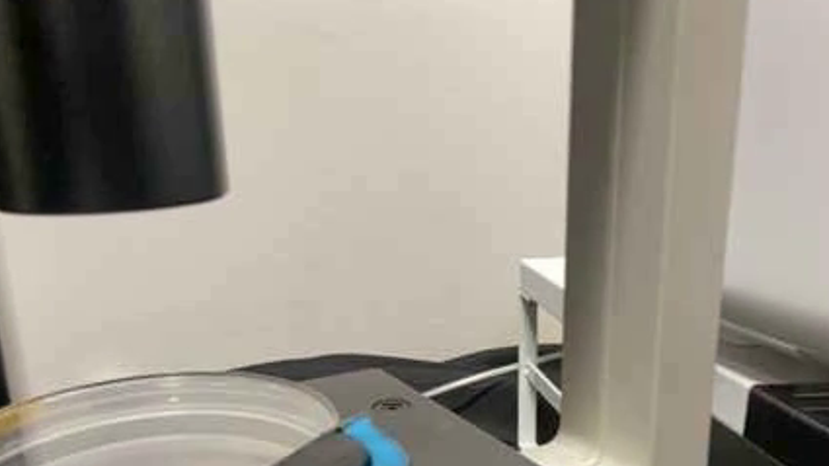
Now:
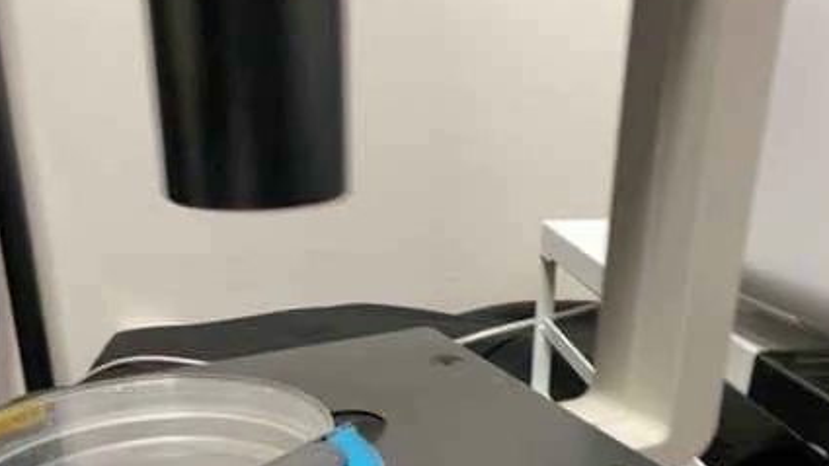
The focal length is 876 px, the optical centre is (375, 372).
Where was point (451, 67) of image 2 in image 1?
[424, 111]
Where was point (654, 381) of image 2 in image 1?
[630, 422]
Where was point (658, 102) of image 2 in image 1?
[615, 95]
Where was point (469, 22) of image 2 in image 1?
[440, 65]
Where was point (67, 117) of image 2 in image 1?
hidden
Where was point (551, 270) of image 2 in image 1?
[531, 311]
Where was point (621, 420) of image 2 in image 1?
out of view
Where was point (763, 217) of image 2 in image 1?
[749, 238]
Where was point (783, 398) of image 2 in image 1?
[783, 438]
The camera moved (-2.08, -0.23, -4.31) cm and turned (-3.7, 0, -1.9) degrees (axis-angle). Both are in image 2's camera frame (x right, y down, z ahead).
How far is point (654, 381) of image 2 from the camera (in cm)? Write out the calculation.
In image 1: (630, 422)
Lens distortion: small
With the camera's turn undone = (630, 422) rotated by (3.7, 0, 1.9) degrees = (629, 374)
Parallax in x = 629 - 654 = -25 px
Pixels from centre = 629 - 375 = 254 px
Depth = (focal length × move right - pixels from centre × move ahead) / parallax = (876 × (-2.08) - 254 × (-4.31)) / (-25) = (-1822.08 - (-1094.74)) / (-25) = -727.34 / (-25) = 29.1 cm
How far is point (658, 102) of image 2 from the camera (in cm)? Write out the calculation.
In image 1: (615, 95)
Lens distortion: small
With the camera's turn undone = (615, 95) rotated by (3.7, 0, 1.9) degrees = (631, 40)
Parallax in y = 40 - 102 = -62 px
Pixels from centre = 40 - 372 = -332 px
Depth = (focal length × move down - pixels from centre × move ahead) / parallax = (876 × (-0.23) - (-332) × (-4.31)) / (-62) = (-201.48 - 1430.92) / (-62) = -1632.4 / (-62) = 26.3 cm
